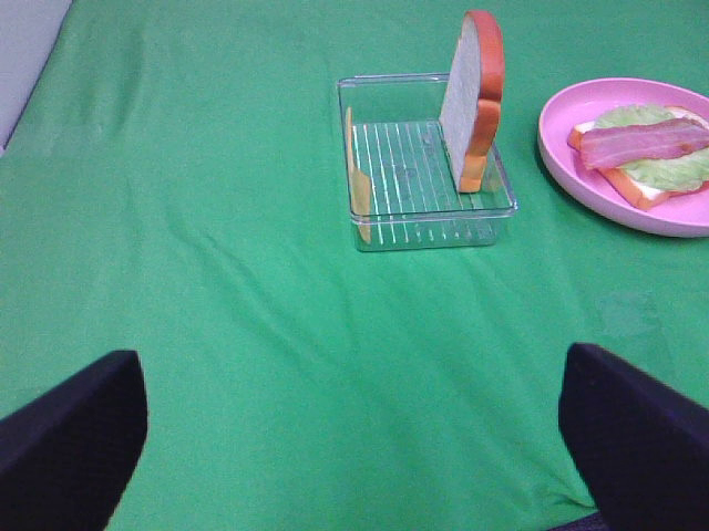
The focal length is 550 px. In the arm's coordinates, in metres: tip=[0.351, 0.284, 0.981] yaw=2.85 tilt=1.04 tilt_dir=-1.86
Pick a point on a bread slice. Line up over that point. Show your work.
Bread slice: pixel (469, 118)
Going straight down, the gripper lands: below the picture
Error right in the picture ≈ 0.103 m
Error up in the picture ≈ 0.316 m
Picture right, in the arm's axes = (cos(yaw), sin(yaw)) = (cos(2.85), sin(2.85)) = (-0.958, 0.287)
Picture up, in the arm's axes = (-sin(yaw), cos(yaw)) = (-0.287, -0.958)
Move = error right × picture right + error up × picture up = 0.103 × (-0.958, 0.287) + 0.316 × (-0.287, -0.958) = (-0.189, -0.273) m
New position = tip + move = (0.351, 0.284) + (-0.189, -0.273) = (0.162, 0.011) m
Length of the move = √((-0.189)² + (-0.273)²) = 0.332 m
Lined up to begin with (within 0.02 m)? 0.332 ≥ 0.02, so no
